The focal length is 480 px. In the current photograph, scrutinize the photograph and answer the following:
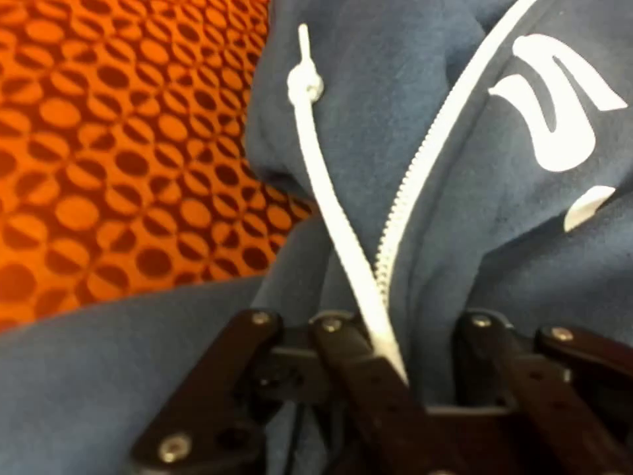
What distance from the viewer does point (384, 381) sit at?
0.317 feet

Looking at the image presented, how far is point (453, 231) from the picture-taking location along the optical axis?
14.8 cm

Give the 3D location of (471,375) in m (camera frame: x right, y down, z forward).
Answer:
(0.038, 0.034, 0.118)

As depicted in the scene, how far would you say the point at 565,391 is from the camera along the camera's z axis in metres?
0.092

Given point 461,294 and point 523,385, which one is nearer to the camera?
point 523,385

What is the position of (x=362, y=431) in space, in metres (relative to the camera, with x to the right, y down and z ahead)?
(0.008, 0.035, 0.087)

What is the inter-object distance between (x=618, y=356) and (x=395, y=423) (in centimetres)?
6.2

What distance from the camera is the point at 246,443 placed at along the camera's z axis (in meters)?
0.087

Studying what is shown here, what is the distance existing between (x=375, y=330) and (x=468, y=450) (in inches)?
1.94

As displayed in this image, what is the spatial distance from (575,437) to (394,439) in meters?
0.029

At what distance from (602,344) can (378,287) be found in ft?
0.187

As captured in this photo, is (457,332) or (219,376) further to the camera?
(457,332)

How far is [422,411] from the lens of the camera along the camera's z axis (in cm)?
8.6

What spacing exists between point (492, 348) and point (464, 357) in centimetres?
1.2

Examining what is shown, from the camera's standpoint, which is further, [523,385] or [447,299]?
[447,299]

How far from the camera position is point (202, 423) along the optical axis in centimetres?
9.0

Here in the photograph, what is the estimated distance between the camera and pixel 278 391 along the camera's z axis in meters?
0.099

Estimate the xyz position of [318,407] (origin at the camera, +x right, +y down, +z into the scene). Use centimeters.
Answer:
(0.1, 4.3, 12.2)

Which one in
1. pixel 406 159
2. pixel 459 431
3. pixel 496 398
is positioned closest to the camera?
pixel 459 431

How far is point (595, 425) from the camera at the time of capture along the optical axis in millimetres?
81

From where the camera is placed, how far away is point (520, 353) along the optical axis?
108mm

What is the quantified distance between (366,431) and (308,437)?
36mm

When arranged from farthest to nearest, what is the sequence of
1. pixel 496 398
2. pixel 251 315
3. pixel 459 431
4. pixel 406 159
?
pixel 406 159 → pixel 251 315 → pixel 496 398 → pixel 459 431
